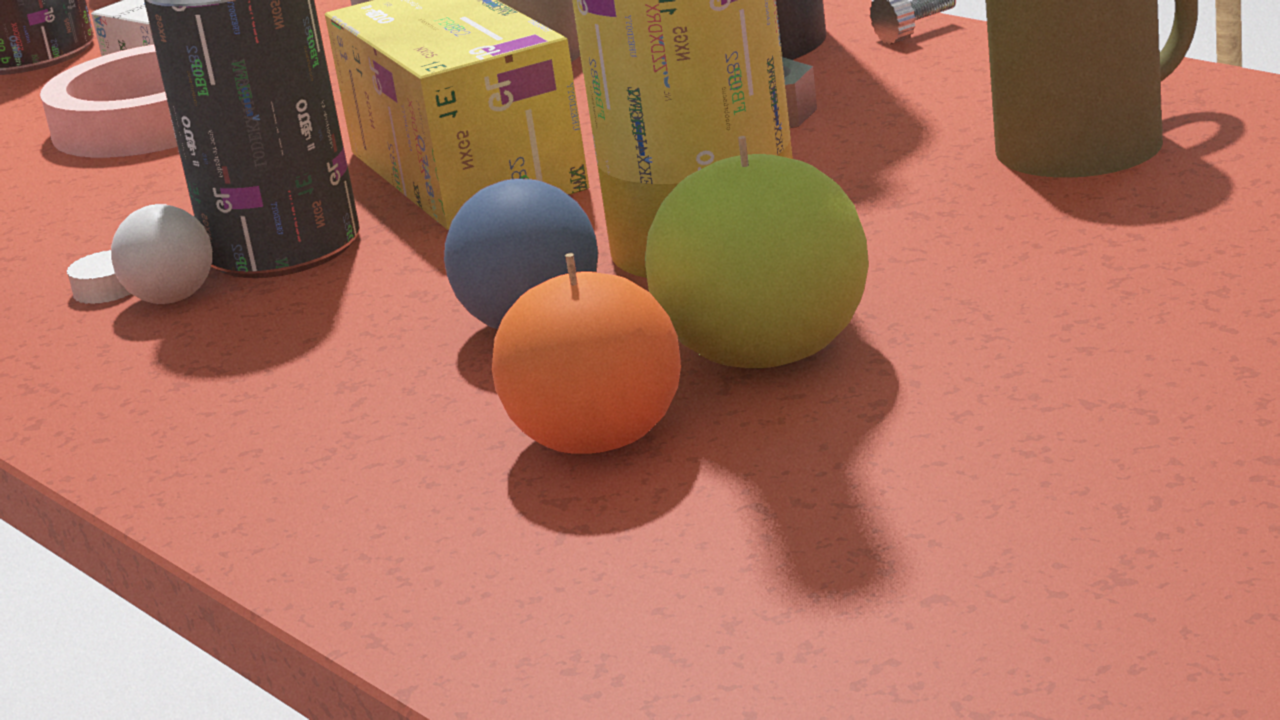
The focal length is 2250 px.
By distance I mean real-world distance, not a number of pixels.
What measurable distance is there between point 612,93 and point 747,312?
5.24 inches

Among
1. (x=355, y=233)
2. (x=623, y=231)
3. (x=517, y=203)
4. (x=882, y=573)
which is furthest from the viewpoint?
(x=355, y=233)

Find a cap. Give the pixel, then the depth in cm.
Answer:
(95, 279), 91.4 cm

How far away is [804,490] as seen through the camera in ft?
2.31

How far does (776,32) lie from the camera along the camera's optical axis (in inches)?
33.37

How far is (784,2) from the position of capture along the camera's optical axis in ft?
3.51

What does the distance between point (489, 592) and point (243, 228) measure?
28.8 cm

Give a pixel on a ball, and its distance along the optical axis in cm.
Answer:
(161, 254), 88.4 cm

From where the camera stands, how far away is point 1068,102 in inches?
35.03

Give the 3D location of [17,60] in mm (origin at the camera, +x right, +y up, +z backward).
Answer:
(-339, 163, -1228)

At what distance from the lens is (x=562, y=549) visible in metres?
0.69

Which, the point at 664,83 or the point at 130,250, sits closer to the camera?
the point at 664,83

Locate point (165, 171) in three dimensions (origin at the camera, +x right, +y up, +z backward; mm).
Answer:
(-222, 88, -1056)

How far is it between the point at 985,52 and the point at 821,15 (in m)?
0.09

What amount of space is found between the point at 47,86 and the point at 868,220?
456 millimetres

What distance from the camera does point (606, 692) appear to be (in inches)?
24.27

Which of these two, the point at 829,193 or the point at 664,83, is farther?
the point at 664,83

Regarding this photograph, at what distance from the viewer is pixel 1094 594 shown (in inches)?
24.74

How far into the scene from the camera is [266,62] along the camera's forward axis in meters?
0.88
